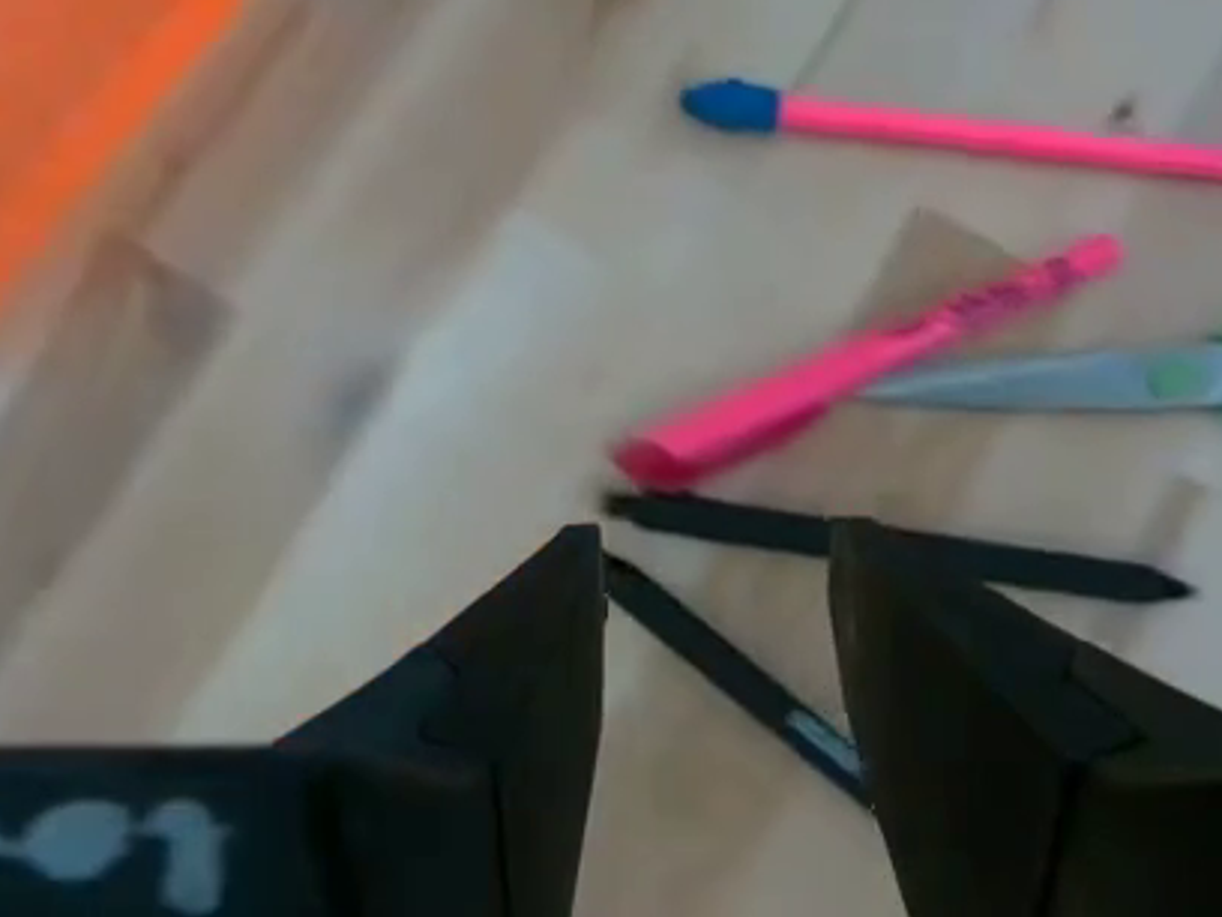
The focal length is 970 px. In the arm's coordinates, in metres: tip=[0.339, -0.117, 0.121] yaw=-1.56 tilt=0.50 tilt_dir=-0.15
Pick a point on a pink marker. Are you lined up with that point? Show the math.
Pink marker: pixel (702, 439)
Spot straight below the gripper: (637, 553)
Error right in the picture ~ 0.014 m
Error up in the picture ~ 0.027 m
Picture right, in the arm's axes = (cos(yaw), sin(yaw)) = (cos(-1.56), sin(-1.56)) = (0.011, -1.000)
Picture up, in the arm's axes = (-sin(yaw), cos(yaw)) = (1.000, 0.011)
Move = error right * picture right + error up * picture up = 0.014 * (0.011, -1.000) + 0.027 * (1.000, 0.011) = (0.027, -0.014) m
New position = tip + move = (0.339, -0.117) + (0.027, -0.014) = (0.366, -0.131) m
Length of the move = sqrt(0.027**2 + (-0.014)**2) = 0.030 m
Lined up (within 0.02 m)? 0.030 >= 0.02, so no
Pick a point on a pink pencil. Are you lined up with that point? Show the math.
Pink pencil: pixel (741, 106)
Spot straight below the gripper: (637, 553)
Error right in the picture ~ 0.025 m
Error up in the picture ~ 0.110 m
Picture right, in the arm's axes = (cos(yaw), sin(yaw)) = (cos(-1.56), sin(-1.56)) = (0.011, -1.000)
Picture up, in the arm's axes = (-sin(yaw), cos(yaw)) = (1.000, 0.011)
Move = error right * picture right + error up * picture up = 0.025 * (0.011, -1.000) + 0.110 * (1.000, 0.011) = (0.110, -0.024) m
New position = tip + move = (0.339, -0.117) + (0.110, -0.024) = (0.449, -0.141) m
Length of the move = sqrt(0.110**2 + (-0.024)**2) = 0.113 m
Lined up (within 0.02 m)? 0.113 >= 0.02, so no
